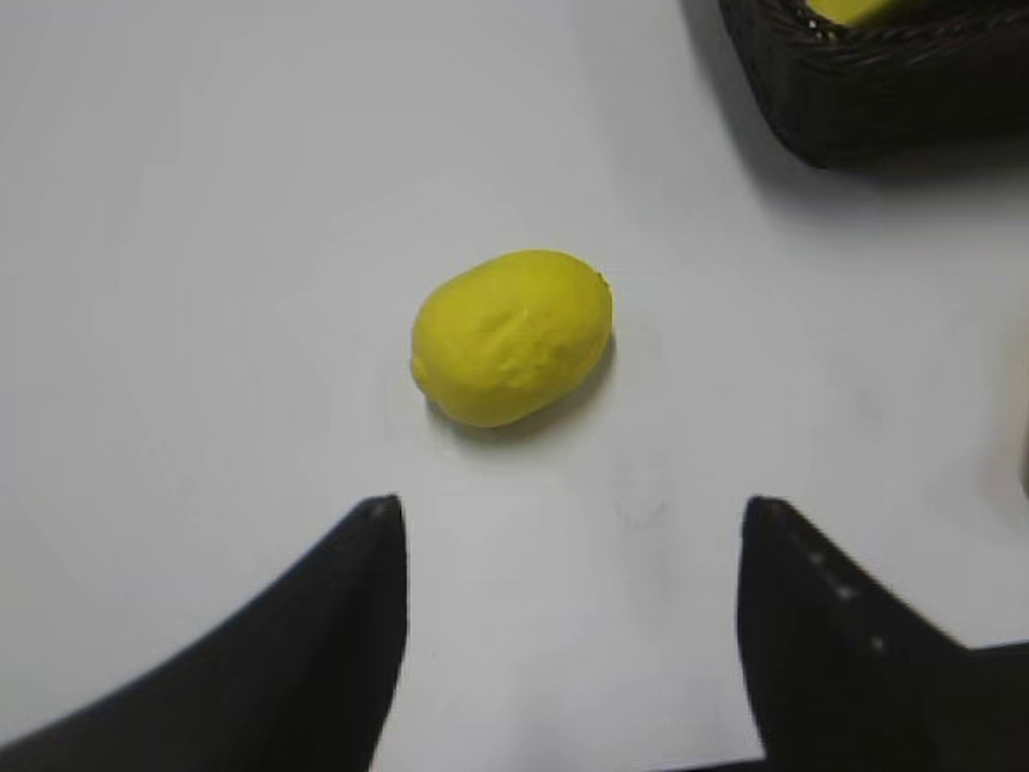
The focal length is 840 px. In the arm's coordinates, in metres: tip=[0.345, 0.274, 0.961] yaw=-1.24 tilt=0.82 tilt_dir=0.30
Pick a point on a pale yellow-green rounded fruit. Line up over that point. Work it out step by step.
Pale yellow-green rounded fruit: at (512, 335)
Spot straight below the gripper: (543, 681)
Offset right in the picture ≈ -0.014 m
Offset up in the picture ≈ 0.119 m
Picture right, in the arm's axes = (cos(yaw), sin(yaw)) = (cos(-1.24), sin(-1.24)) = (0.325, -0.946)
Picture up, in the arm's axes = (-sin(yaw), cos(yaw)) = (0.946, 0.325)
Move = offset right × picture right + offset up × picture up = -0.014 × (0.325, -0.946) + 0.119 × (0.946, 0.325) = (0.108, 0.052) m
Goal = tip + move = (0.345, 0.274) + (0.108, 0.052) = (0.453, 0.326) m
Distance to move = √(0.108² + 0.052²) = 0.120 m
Lined up before moving (within 0.02 m)? 0.120 ≥ 0.02, so no
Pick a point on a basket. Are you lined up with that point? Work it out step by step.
Basket: at (897, 85)
Spot straight below the gripper: (543, 681)
Offset right in the picture ≈ 0.140 m
Offset up in the picture ≈ 0.222 m
Picture right, in the arm's axes = (cos(yaw), sin(yaw)) = (cos(-1.24), sin(-1.24)) = (0.325, -0.946)
Picture up, in the arm's axes = (-sin(yaw), cos(yaw)) = (0.946, 0.325)
Move = offset right × picture right + offset up × picture up = 0.140 × (0.325, -0.946) + 0.222 × (0.946, 0.325) = (0.256, -0.060) m
Goal = tip + move = (0.345, 0.274) + (0.256, -0.060) = (0.601, 0.214) m
Distance to move = √(0.256² + (-0.060)²) = 0.263 m
Lined up (within 0.02 m)? 0.263 ≥ 0.02, so no
